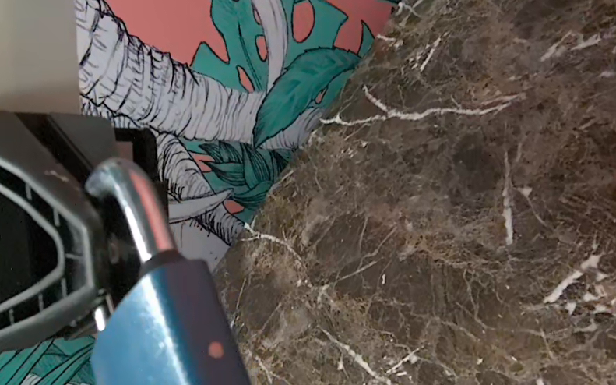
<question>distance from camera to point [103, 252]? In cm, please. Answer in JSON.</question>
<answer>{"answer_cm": 9.9}</answer>
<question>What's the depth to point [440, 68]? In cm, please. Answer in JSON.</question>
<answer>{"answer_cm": 58.0}</answer>
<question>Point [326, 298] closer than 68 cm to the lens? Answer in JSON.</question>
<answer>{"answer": true}</answer>
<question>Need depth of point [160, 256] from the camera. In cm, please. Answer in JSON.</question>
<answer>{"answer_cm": 8.6}</answer>
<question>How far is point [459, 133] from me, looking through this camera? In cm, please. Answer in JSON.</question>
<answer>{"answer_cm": 50.4}</answer>
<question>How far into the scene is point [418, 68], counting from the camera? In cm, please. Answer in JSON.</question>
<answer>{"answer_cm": 61.1}</answer>
